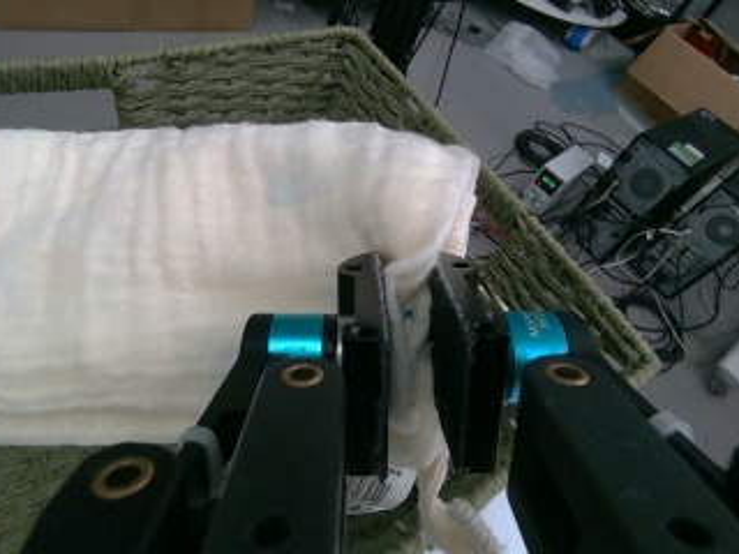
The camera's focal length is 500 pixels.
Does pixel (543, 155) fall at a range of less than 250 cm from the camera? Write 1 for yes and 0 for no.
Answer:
1
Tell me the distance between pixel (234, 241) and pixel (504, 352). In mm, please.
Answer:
72 mm
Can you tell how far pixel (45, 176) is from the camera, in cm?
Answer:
12.5 cm
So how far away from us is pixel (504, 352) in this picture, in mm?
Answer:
77 mm
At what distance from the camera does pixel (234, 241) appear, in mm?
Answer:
121 mm
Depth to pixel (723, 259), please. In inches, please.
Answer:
53.5 in
